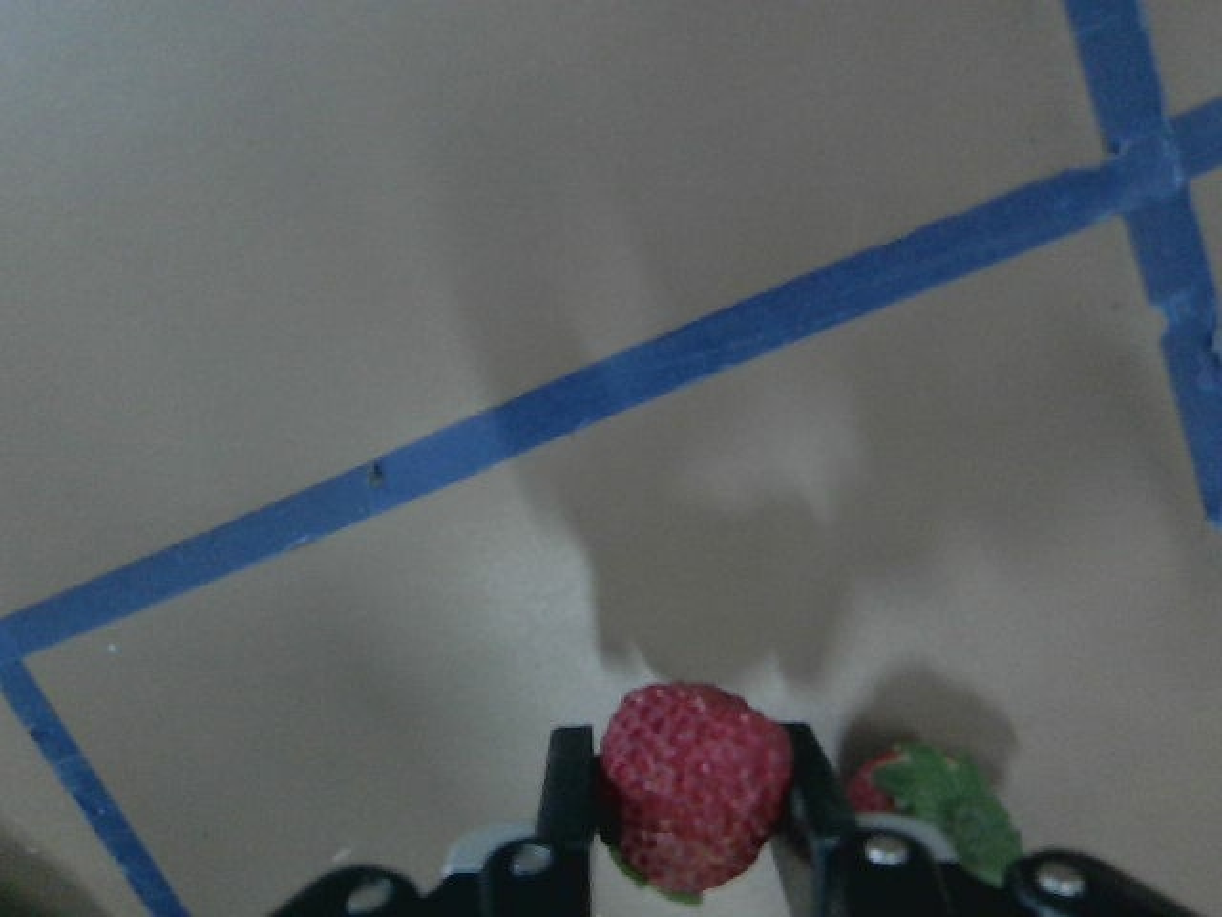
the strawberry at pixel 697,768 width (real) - 0.029 m
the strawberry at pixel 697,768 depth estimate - 0.134 m
